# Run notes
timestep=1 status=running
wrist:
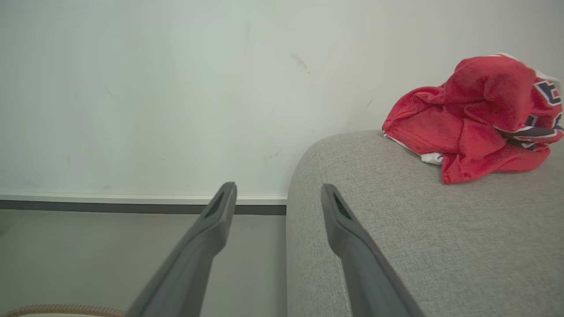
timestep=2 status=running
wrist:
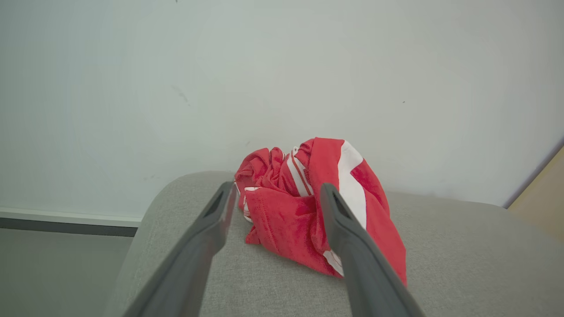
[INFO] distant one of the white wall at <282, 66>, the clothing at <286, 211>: the white wall
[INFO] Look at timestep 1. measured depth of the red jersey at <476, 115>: 22.3 cm
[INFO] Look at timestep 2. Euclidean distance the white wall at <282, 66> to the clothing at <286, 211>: 33.1 cm
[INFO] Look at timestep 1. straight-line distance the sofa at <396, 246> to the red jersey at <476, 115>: 17.1 cm
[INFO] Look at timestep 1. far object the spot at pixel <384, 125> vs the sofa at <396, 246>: the spot at pixel <384, 125>
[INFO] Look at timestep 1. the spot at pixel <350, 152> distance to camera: 29.9 cm
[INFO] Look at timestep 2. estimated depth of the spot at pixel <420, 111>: 58.2 cm
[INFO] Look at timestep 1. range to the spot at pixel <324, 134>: 51.8 cm
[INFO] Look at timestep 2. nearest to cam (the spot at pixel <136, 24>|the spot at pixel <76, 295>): the spot at pixel <136, 24>
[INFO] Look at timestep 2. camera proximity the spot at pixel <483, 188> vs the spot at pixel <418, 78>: the spot at pixel <418, 78>
